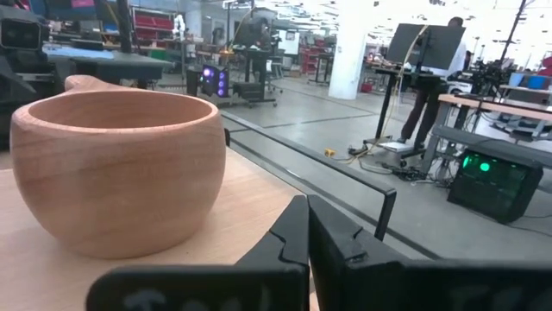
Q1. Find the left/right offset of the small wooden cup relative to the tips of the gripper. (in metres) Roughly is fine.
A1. From here, 0.07 meters left.

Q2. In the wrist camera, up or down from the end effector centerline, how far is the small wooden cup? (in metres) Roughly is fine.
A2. Go 0.02 meters up.

